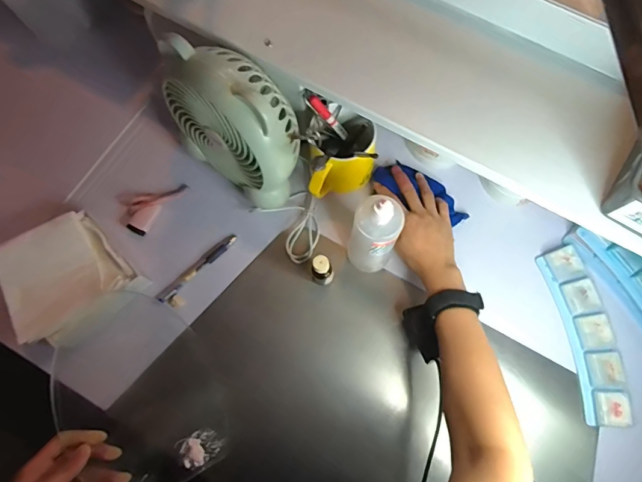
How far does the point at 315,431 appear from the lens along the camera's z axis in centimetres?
50.4

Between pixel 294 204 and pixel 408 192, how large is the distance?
0.537 ft

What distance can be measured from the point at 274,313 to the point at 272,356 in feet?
0.18

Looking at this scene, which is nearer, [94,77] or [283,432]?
[283,432]

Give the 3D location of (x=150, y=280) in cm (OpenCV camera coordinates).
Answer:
(-22.8, 5.3, 56.2)

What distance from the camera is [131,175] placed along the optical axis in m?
0.65

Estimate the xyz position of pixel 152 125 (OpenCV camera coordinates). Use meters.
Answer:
(-0.263, -0.182, 0.656)

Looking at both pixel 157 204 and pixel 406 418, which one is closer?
pixel 406 418

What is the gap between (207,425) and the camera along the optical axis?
18.47 inches

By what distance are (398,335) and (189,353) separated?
0.27m

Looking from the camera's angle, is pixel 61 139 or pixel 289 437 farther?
pixel 61 139

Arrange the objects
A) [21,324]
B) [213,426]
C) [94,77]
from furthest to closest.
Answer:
1. [94,77]
2. [21,324]
3. [213,426]

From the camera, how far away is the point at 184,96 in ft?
1.54

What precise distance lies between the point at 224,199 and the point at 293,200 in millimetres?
97

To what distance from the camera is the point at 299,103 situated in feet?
1.72

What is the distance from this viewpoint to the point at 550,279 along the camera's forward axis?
530 mm

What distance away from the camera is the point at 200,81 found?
16.87 inches

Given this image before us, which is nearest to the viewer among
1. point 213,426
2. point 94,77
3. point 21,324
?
point 213,426

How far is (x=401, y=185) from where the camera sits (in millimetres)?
546

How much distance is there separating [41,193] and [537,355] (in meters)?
1.01

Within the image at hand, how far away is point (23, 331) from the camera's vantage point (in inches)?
20.18

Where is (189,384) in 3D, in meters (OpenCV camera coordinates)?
(-0.157, 0.173, 0.498)

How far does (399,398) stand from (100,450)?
340 millimetres
